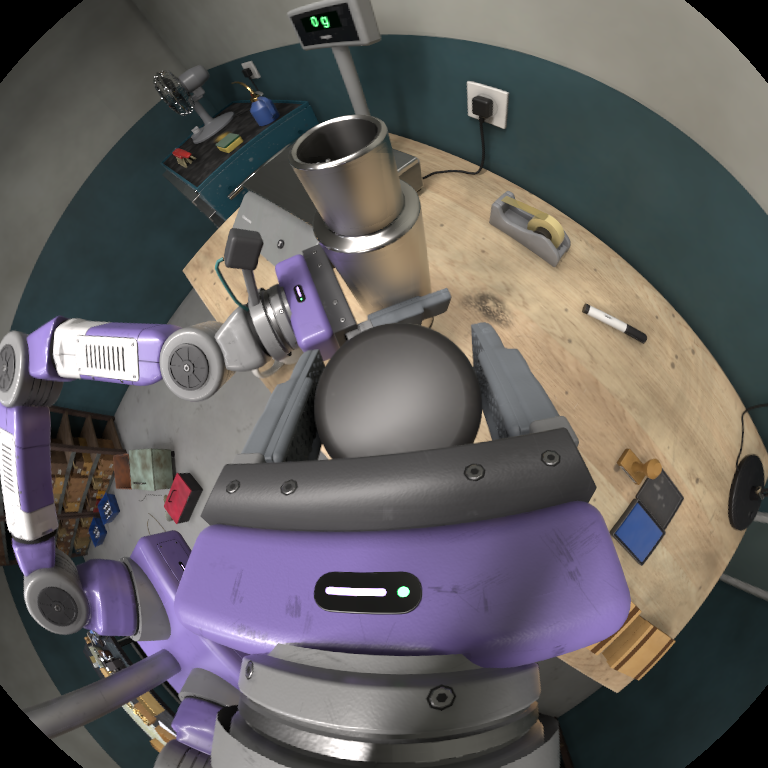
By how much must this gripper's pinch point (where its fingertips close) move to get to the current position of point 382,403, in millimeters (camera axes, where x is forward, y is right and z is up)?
(-43, -8, -20)

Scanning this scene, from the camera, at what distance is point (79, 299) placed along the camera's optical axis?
108.5cm

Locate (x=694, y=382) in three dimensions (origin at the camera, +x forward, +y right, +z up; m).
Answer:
(0.333, 0.588, 0.003)

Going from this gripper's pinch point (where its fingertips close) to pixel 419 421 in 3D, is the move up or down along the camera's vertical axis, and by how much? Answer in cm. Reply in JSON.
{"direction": "down", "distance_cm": 2.7}

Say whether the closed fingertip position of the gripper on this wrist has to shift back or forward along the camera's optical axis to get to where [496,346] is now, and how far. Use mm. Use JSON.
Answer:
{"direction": "back", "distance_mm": 37}

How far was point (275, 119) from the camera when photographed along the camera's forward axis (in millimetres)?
628

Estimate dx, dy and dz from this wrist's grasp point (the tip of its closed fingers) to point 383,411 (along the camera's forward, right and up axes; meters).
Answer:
(-0.044, -0.007, -0.023)

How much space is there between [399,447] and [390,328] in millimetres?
47

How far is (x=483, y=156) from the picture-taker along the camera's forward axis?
0.45m

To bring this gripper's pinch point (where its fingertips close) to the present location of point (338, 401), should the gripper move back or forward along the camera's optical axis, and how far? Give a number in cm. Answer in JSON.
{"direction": "back", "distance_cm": 3.9}

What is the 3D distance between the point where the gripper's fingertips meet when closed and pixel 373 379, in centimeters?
4.3

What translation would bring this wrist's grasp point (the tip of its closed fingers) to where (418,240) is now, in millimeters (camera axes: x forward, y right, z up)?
(30, 16, 85)

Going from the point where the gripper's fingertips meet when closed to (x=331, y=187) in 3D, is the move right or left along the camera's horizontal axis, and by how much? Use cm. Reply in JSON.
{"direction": "left", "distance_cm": 3.4}

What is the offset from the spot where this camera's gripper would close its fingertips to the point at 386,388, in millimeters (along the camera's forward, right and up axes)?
(-42, -6, -15)

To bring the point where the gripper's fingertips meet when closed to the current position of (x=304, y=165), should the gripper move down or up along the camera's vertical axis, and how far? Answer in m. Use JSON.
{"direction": "up", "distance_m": 0.094}

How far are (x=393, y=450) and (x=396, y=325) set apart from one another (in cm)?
4.9

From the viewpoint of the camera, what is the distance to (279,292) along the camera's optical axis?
228mm

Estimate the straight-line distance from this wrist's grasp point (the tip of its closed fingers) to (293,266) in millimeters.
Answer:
154

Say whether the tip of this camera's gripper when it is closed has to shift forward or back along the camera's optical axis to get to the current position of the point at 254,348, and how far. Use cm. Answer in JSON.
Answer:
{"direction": "forward", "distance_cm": 7.6}

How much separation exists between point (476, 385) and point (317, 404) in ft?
0.21
